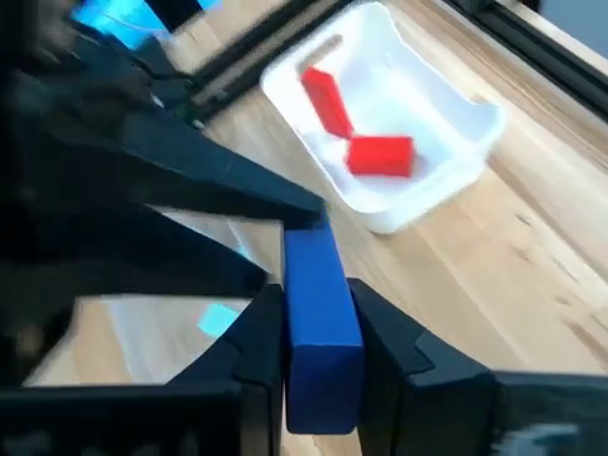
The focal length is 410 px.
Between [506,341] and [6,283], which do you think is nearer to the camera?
[6,283]

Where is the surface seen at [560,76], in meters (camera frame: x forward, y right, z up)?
(0.401, 0.238, 0.141)

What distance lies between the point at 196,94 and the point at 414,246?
343 mm

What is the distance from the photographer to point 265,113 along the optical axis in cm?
50.2

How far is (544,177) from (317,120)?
0.748 feet

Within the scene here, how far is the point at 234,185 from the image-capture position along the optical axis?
12.6 centimetres

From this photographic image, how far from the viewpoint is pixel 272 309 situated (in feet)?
0.288

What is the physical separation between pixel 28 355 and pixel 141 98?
0.102 m

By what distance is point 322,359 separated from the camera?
7.6cm

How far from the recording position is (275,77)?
41.2cm

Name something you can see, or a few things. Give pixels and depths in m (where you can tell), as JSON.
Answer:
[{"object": "white bin", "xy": [454, 152]}, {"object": "bar", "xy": [316, 305], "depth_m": 0.086}]

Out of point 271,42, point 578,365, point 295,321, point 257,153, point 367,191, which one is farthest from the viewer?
point 271,42

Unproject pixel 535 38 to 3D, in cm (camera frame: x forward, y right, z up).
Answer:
(41.6, 22.4, 18.4)

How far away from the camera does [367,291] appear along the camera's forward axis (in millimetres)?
99

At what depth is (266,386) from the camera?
0.196ft

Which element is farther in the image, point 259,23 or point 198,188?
point 259,23

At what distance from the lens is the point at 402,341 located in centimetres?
7.3

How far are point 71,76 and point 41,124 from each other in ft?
0.058
